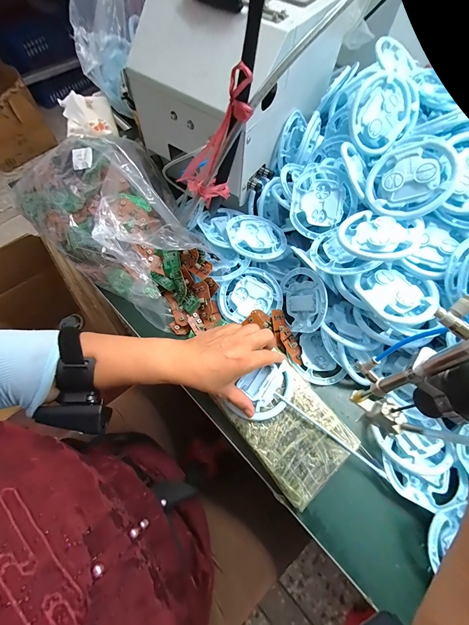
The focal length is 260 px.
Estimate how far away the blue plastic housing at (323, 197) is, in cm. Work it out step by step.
Edges: (313, 163), (313, 239)
True size ≈ 11.8 cm
Size in pixels = 239 - 163 = 76 px
Distance from the camera = focal length * true size / size in pixels = 260 * 11.8 / 76 = 40.4 cm
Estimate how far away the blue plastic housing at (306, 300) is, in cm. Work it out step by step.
Edges: (299, 267), (312, 333)
True size ≈ 10.5 cm
Size in pixels = sqrt((312 - 299)^2 + (333 - 267)^2) = 67 px
Distance from the camera = focal length * true size / size in pixels = 260 * 10.5 / 67 = 40.7 cm
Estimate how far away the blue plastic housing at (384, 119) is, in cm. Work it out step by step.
Edges: (401, 76), (360, 152)
True size ≈ 13.6 cm
Size in pixels = sqrt((401 - 360)^2 + (152 - 76)^2) = 86 px
Distance from the camera = focal length * true size / size in pixels = 260 * 13.6 / 86 = 41.1 cm
